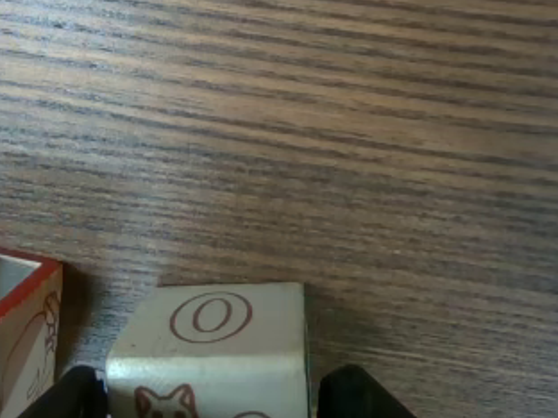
* **depth at the spot at pixel (331, 54):** 102 mm.
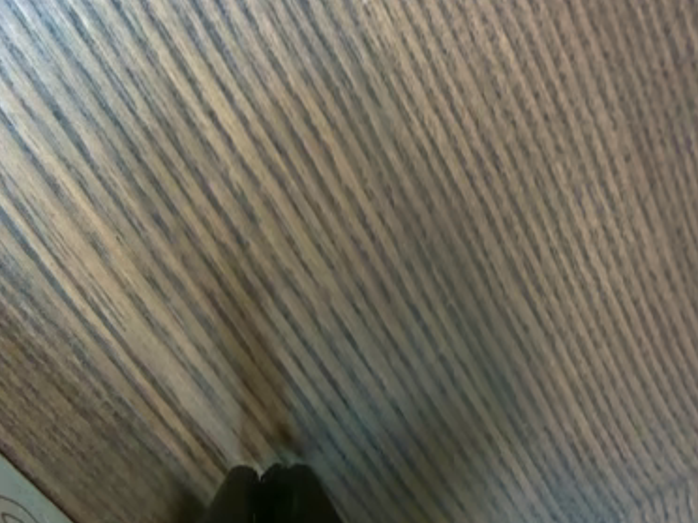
* **depth at the spot at pixel (408, 323):** 99 mm.
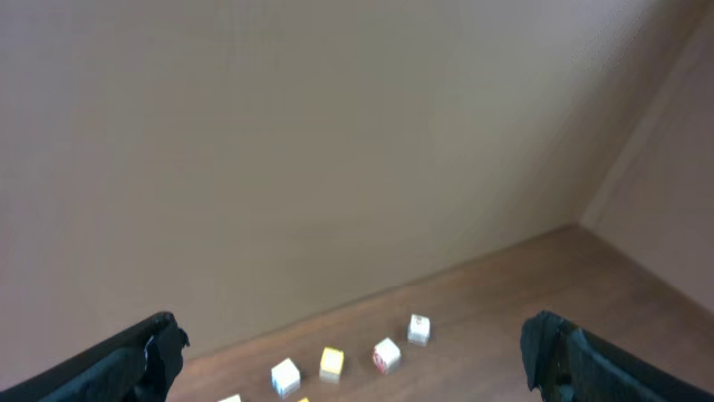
* **depth at the spot at pixel (34, 132):** 287 mm.
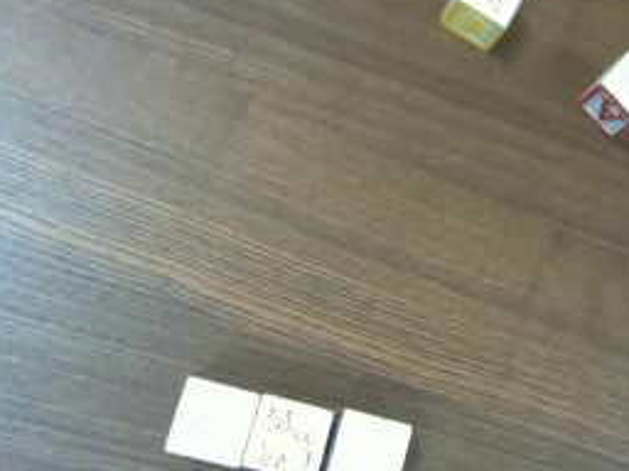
* **depth at the spot at pixel (544, 106):** 410 mm.
